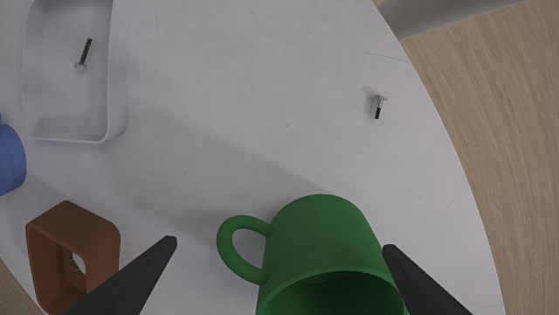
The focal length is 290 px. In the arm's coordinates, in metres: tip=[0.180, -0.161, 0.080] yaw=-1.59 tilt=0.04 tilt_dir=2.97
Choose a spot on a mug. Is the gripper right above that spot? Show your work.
Mug: pixel (312, 250)
Going straight down, the gripper lands at: (282, 181)
Gap right in the image ~ 0.017 m
Gap up in the image ~ -0.012 m
Image right, in the arm's axes = (cos(yaw), sin(yaw)) = (cos(-1.59), sin(-1.59)) = (-0.019, -1.000)
Image up, in the arm's axes = (-sin(yaw), cos(yaw)) = (1.000, -0.019)
Move = gap right * image right + gap up * image up = 0.017 * (-0.019, -1.000) + (-0.012) * (1.000, -0.019) = (-0.012, -0.017) m
New position = tip + move = (0.180, -0.161) + (-0.012, -0.017) = (0.168, -0.178) m
Length of the move = sqrt((-0.012)**2 + (-0.017)**2) = 0.021 m
Lined up (within 0.02 m)? 0.021 >= 0.02, so no
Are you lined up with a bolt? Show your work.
Bolt: pixel (379, 104)
Going straight down, the gripper lands at: (282, 181)
Gap right in the image ~ 0.069 m
Gap up in the image ~ 0.063 m
Image right, in the arm's axes = (cos(yaw), sin(yaw)) = (cos(-1.59), sin(-1.59)) = (-0.019, -1.000)
Image up, in the arm's axes = (-sin(yaw), cos(yaw)) = (1.000, -0.019)
Move = gap right * image right + gap up * image up = 0.069 * (-0.019, -1.000) + 0.063 * (1.000, -0.019) = (0.062, -0.070) m
New position = tip + move = (0.180, -0.161) + (0.062, -0.070) = (0.242, -0.231) m
Length of the move = sqrt(0.062**2 + (-0.070)**2) = 0.094 m
Lined up (within 0.02 m)? 0.094 >= 0.02, so no
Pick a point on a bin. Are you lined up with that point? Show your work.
Bin: pixel (52, 257)
Going straight down, the gripper lands at: (282, 181)
Gap right in the image ~ -0.241 m
Gap up in the image ~ -0.097 m
Image right, in the arm's axes = (cos(yaw), sin(yaw)) = (cos(-1.59), sin(-1.59)) = (-0.019, -1.000)
Image up, in the arm's axes = (-sin(yaw), cos(yaw)) = (1.000, -0.019)
Move = gap right * image right + gap up * image up = -0.241 * (-0.019, -1.000) + (-0.097) * (1.000, -0.019) = (-0.092, 0.243) m
New position = tip + move = (0.180, -0.161) + (-0.092, 0.243) = (0.088, 0.082) m
Length of the move = sqrt((-0.092)**2 + 0.243**2) = 0.260 m
Lined up (within 0.02 m)? 0.260 >= 0.02, so no
